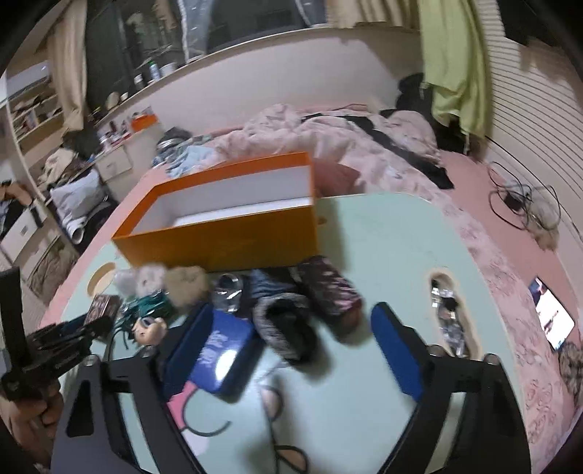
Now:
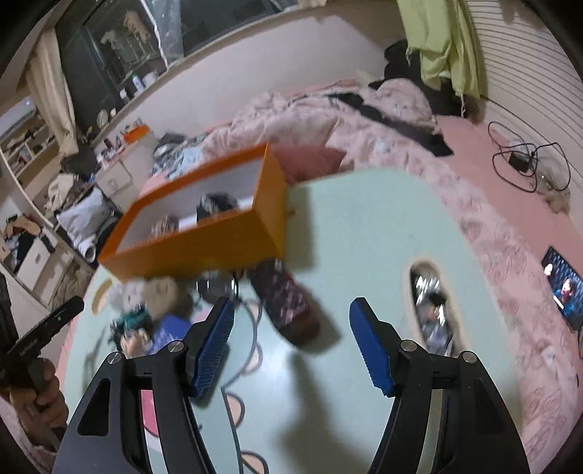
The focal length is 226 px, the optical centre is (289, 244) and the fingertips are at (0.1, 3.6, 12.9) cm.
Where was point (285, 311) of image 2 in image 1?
[338, 301]
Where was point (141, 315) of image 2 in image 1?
[160, 302]
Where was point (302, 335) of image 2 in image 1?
[350, 326]
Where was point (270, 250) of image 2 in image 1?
[313, 249]
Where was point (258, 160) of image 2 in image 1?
[298, 166]
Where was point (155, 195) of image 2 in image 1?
[175, 184]
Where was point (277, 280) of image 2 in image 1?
[330, 273]
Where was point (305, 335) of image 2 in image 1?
[351, 326]
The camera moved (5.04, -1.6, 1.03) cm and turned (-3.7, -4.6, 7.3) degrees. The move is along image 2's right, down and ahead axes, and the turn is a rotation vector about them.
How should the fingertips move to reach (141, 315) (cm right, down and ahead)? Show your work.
Match in image 1: (160, 302)
Lens distortion: too large to triangulate
Depth ≈ 18.4 cm
Right of the camera ≈ -15.1 cm
Down from the camera ≈ 7.2 cm
Offset = (right, down, depth) - fingertips = (-15.1, 7.2, 18.4) - (0.1, 3.6, 12.9) = (-15.2, 3.6, 5.5) cm
Would closing now pinch that exact spot? no
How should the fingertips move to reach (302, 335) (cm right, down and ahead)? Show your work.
Match in image 1: (350, 326)
Lens distortion: small
Corrected for the turn = (350, 326) rotated by (3.7, 4.6, -7.3) degrees = (378, 302)
Disparity in x = 378 - 302 = 76 px
Pixels from centre = 378 - 289 = 89 px
Depth = (focal length * move right - pixels from centre * move ahead) / disparity = (226 * 5.04 - 89 * 1.03) / 76 = (1139.04 - 91.67) / 76 = 1047.37 / 76 = 13.8 cm
Right of the camera ≈ 0.8 cm
Down from the camera ≈ 5.9 cm
Offset = (right, down, depth) - fingertips = (0.8, 5.9, 13.8) - (0.1, 3.6, 12.9) = (0.7, 2.3, 0.9) cm
Would closing now pinch that exact spot? no
